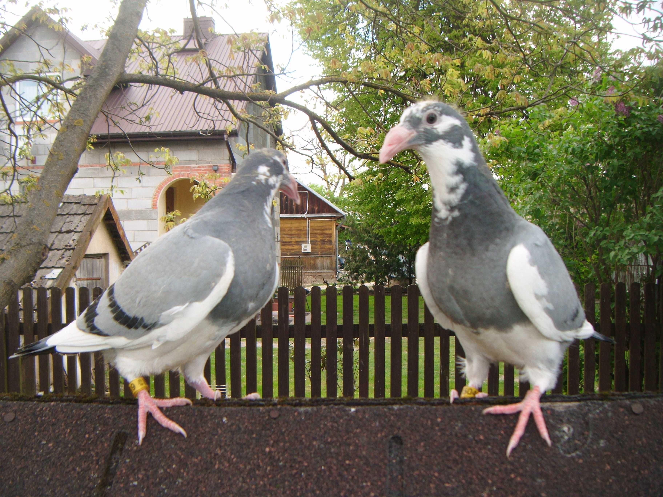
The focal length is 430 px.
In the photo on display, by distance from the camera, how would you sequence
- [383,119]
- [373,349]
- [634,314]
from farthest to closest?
[383,119] → [373,349] → [634,314]

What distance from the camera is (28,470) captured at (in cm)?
141

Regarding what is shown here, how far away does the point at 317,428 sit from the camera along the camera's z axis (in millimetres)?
1386

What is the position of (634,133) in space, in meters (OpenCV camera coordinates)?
(2.41, -0.92, 3.46)

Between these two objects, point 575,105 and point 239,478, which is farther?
point 575,105

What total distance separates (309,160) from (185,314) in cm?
310

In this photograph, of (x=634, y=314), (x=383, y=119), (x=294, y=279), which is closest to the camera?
(x=634, y=314)

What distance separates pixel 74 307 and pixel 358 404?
380 cm

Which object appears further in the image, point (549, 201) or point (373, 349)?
point (373, 349)

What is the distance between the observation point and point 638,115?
3424 mm

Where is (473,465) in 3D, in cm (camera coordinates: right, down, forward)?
(42, 65, 130)

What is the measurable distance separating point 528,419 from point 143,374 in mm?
1373

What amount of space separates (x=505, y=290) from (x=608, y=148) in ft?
9.84

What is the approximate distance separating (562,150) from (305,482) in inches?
153

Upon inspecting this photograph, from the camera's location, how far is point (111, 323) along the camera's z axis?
167cm

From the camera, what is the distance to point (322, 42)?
12953 mm

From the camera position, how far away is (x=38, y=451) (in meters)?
1.44

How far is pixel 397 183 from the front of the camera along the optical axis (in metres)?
13.6

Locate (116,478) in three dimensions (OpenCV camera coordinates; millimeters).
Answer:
(-670, 717, 1354)

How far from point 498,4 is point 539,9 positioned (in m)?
0.63

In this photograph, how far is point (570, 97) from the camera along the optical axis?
535 cm

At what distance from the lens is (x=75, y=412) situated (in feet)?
4.89
